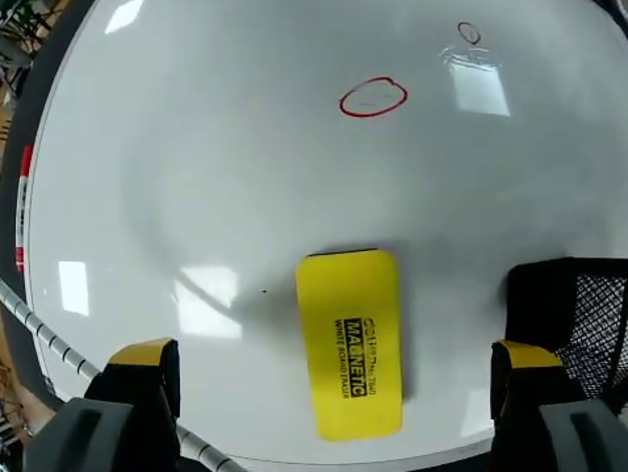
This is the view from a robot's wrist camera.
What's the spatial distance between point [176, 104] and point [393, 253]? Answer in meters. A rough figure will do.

0.18

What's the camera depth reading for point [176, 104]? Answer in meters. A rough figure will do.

0.17

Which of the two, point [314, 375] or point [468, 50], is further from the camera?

point [468, 50]

